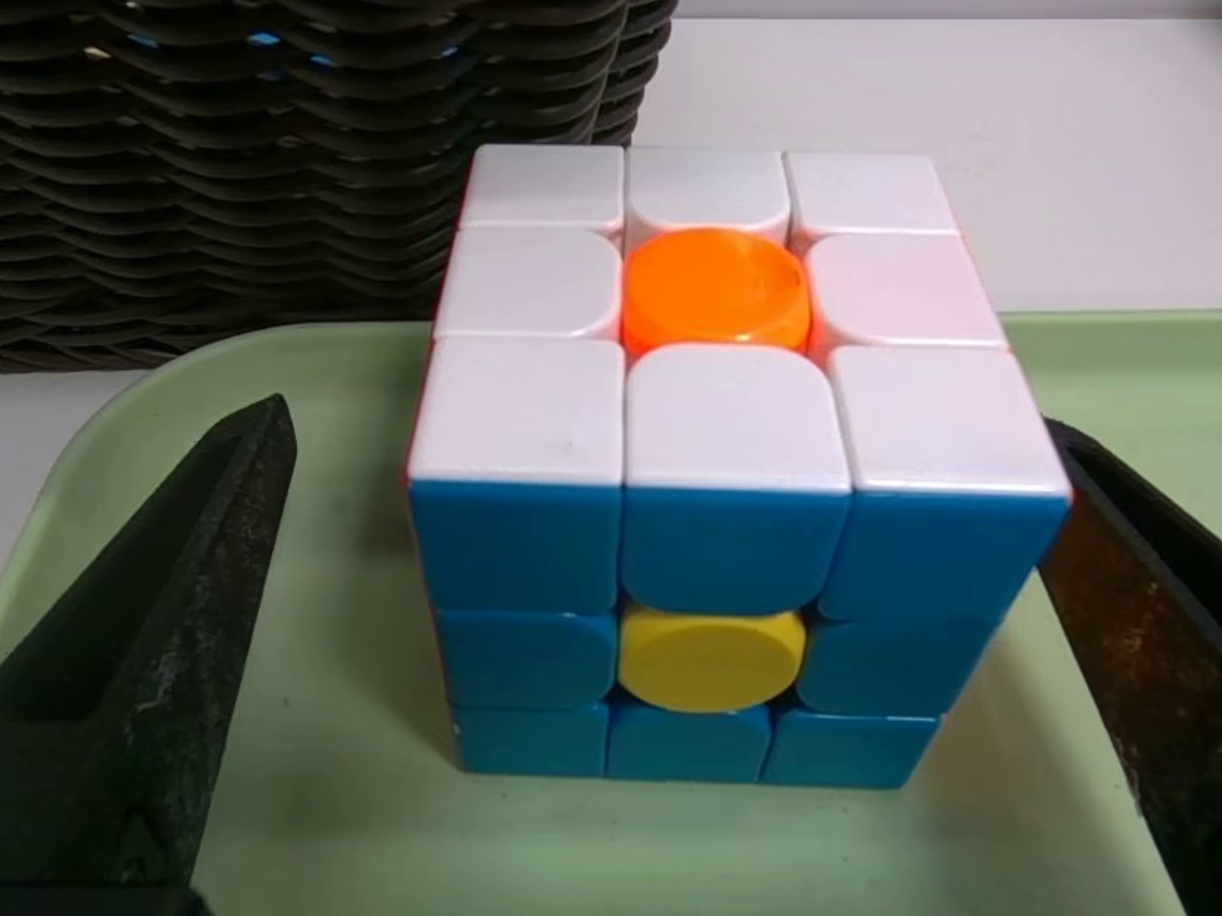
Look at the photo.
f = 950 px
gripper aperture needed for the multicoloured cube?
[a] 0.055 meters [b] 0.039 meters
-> a
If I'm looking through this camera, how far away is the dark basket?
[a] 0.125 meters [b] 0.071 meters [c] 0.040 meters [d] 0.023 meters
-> a
